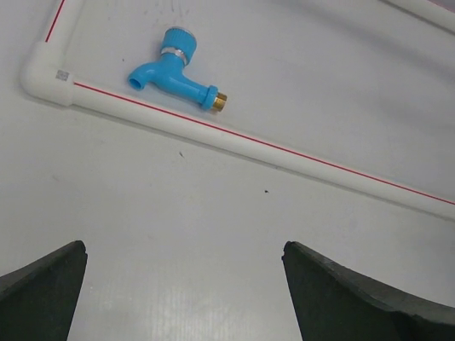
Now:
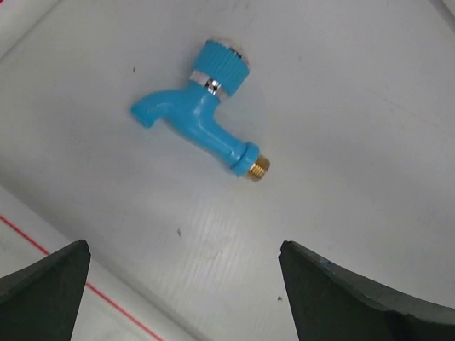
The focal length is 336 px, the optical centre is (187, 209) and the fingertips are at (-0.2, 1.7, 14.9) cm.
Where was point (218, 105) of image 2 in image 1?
[183, 67]
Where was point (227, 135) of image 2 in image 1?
[194, 83]
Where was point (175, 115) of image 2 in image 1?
[158, 76]
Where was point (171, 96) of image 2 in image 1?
[153, 65]
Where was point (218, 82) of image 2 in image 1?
[181, 50]
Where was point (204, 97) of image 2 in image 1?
[174, 61]
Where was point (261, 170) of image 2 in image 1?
[222, 100]
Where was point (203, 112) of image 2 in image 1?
[175, 71]
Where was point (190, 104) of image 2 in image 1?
[166, 68]
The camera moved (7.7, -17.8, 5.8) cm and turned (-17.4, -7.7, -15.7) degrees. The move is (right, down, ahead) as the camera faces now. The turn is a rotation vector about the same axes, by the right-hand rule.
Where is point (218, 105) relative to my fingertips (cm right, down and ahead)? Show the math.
Match in image 1: (183, 67)
Lens distortion: small
With the camera's turn undone = (183, 67) rotated by (17.4, 7.7, 15.7) degrees = (296, -66)
Parallax in y = -66 - 105 = -171 px
Pixels from centre = -66 - 209 = -275 px
Depth = (focal length * move down - pixels from centre * move ahead) / parallax = (336 * (-17.8) - (-275) * 5.8) / (-171) = (-5980.8 - (-1595)) / (-171) = -4385.8 / (-171) = 25.6 cm
Right of the camera = (x - centre x) * depth / focal length = (218 - 187) * 25.6 / 336 = 2.4 cm
Down from the camera = (y - centre y) * depth / focal length = (105 - 209) * 25.6 / 336 = -7.9 cm
From the fingertips = (right, down, depth) - fingertips = (2.4, -7.9, 25.6) - (-0.2, 1.7, 14.9) = (2.6, -9.6, 10.7) cm
Would the fingertips close on that exact spot? no
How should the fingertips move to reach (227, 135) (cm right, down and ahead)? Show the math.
Match in image 1: (194, 83)
Lens distortion: small
With the camera's turn undone = (194, 83) rotated by (17.4, 7.7, 15.7) degrees = (302, -41)
Parallax in y = -41 - 135 = -176 px
Pixels from centre = -41 - 209 = -250 px
Depth = (focal length * move down - pixels from centre * move ahead) / parallax = (336 * (-17.8) - (-250) * 5.8) / (-176) = (-5980.8 - (-1450)) / (-176) = -4530.8 / (-176) = 25.7 cm
Right of the camera = (x - centre x) * depth / focal length = (227 - 187) * 25.7 / 336 = 3.1 cm
Down from the camera = (y - centre y) * depth / focal length = (135 - 209) * 25.7 / 336 = -5.7 cm
From the fingertips = (right, down, depth) - fingertips = (3.1, -5.7, 25.7) - (-0.2, 1.7, 14.9) = (3.3, -7.4, 10.8) cm
Would the fingertips close on that exact spot? no
